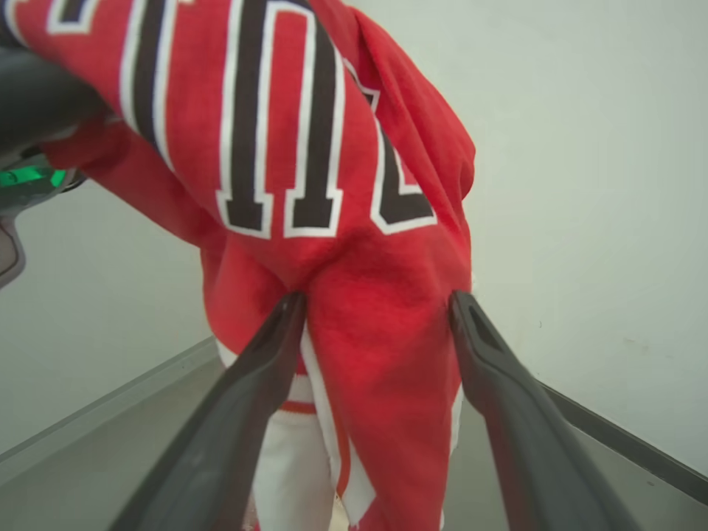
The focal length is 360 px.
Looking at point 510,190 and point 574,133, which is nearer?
point 574,133

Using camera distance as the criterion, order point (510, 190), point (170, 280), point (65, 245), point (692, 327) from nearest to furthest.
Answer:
1. point (692, 327)
2. point (510, 190)
3. point (65, 245)
4. point (170, 280)

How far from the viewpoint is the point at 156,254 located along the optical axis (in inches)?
25.32

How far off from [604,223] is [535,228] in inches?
3.58

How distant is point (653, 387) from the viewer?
1.421 ft

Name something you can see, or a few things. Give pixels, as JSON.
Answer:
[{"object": "hanging red cloth", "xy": [376, 318]}]

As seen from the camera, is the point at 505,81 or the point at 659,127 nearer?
the point at 659,127

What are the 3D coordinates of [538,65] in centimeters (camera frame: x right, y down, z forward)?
(21.9, -23.8, 40.1)

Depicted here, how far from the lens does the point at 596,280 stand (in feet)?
1.458

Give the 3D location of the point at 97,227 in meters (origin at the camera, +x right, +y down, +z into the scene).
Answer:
(-0.386, -0.057, 0.573)

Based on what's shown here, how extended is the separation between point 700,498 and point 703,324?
0.270 m

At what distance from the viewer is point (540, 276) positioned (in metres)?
0.507

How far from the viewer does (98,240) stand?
580 mm

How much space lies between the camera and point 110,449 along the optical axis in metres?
0.599

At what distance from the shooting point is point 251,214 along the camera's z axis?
3.54 inches

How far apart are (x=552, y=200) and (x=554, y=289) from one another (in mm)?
135

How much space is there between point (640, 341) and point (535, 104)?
333 mm

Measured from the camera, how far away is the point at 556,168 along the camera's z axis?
0.431 m
